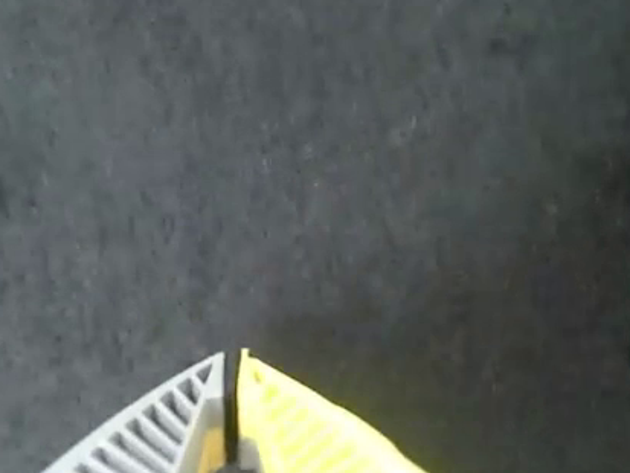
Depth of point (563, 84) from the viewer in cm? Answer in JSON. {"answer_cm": 14.4}
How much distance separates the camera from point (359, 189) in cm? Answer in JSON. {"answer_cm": 14.2}
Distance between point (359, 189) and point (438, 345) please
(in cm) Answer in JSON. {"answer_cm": 3.5}
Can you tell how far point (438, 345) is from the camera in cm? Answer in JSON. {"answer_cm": 13.7}
